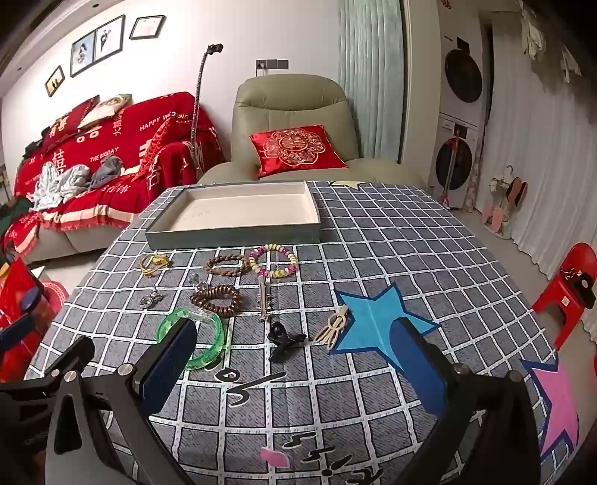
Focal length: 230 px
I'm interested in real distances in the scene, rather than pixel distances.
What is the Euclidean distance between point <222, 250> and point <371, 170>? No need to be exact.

Estimated: 88 centimetres.

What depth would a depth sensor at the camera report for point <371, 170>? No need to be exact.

It's about 98 centimetres away.

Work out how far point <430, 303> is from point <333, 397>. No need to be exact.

17 centimetres or so.

